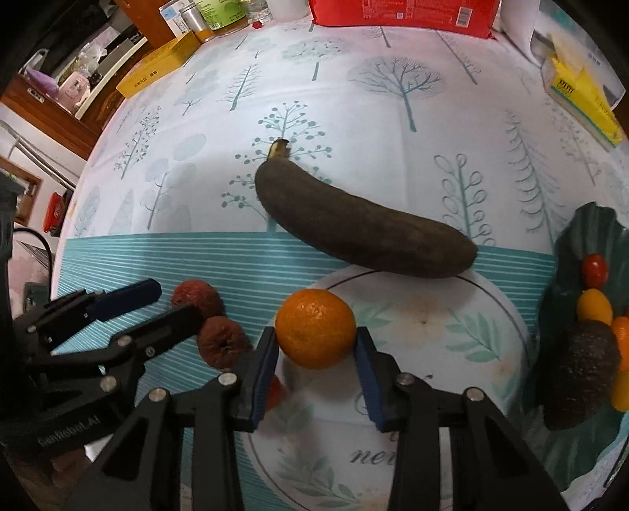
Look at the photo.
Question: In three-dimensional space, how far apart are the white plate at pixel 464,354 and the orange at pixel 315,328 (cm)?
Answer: 8.9 centimetres or so.

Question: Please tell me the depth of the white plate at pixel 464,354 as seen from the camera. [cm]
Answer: It's 11.3 centimetres away.

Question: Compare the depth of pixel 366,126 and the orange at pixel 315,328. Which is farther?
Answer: Pixel 366,126 lies farther out.

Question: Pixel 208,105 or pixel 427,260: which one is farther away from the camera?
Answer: It would be pixel 208,105.

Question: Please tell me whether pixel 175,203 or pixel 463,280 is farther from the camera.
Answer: Pixel 175,203 is the farther one.

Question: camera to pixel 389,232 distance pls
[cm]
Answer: Close to 10.6 centimetres.

